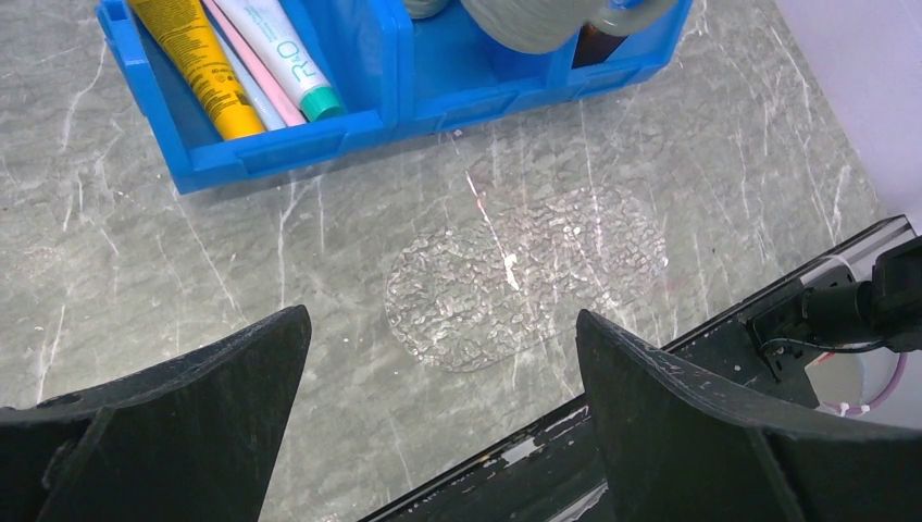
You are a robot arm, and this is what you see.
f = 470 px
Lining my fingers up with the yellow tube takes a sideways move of 6.6 inches to the left.
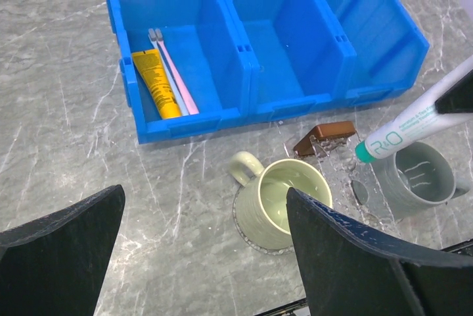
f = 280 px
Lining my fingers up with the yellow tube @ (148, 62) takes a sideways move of 4.1 inches to the left.
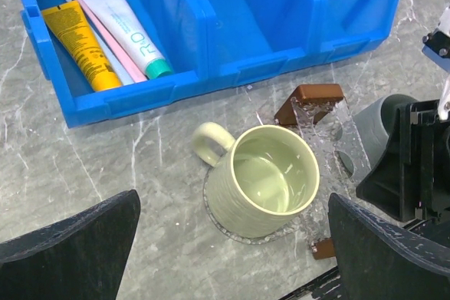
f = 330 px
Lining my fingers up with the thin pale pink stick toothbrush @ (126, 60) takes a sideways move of 5.5 inches to the left.
